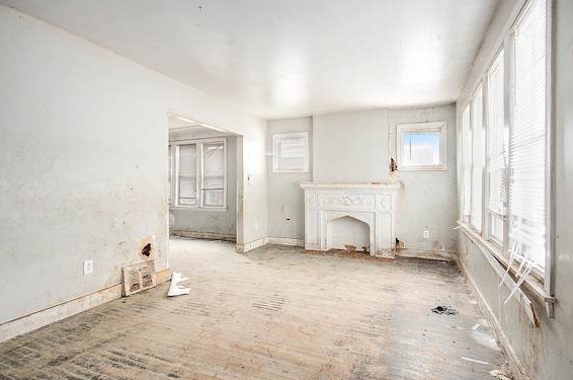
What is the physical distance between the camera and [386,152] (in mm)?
5444

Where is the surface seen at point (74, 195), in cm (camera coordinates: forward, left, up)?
(281, 204, -5)

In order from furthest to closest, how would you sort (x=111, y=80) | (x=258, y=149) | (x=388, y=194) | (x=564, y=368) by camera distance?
1. (x=258, y=149)
2. (x=388, y=194)
3. (x=111, y=80)
4. (x=564, y=368)

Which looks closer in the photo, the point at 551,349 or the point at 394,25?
the point at 551,349

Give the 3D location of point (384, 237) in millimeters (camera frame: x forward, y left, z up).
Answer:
(5238, -1748, -859)

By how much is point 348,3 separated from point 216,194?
5736 mm

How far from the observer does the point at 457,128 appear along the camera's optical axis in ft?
16.0

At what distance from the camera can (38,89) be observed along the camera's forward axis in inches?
101

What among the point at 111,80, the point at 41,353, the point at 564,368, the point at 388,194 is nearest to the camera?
the point at 564,368

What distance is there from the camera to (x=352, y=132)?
5673 millimetres

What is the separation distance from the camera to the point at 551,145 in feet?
4.50

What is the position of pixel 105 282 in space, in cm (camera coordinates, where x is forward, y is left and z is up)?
(309, 192, -98)

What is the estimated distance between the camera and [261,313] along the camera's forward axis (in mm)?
2847

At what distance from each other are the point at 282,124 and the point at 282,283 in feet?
12.0

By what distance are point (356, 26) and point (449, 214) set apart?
3800 mm

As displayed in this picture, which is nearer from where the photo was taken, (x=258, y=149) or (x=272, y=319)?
(x=272, y=319)

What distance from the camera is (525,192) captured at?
1829mm

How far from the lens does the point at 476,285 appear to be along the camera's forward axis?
3210 millimetres

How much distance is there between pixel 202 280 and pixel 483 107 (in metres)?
3.80

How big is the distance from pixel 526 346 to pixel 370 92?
3704 millimetres

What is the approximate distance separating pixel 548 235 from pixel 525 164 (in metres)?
0.64

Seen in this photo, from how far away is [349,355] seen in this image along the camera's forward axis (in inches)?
83.6

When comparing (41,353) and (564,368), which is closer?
(564,368)
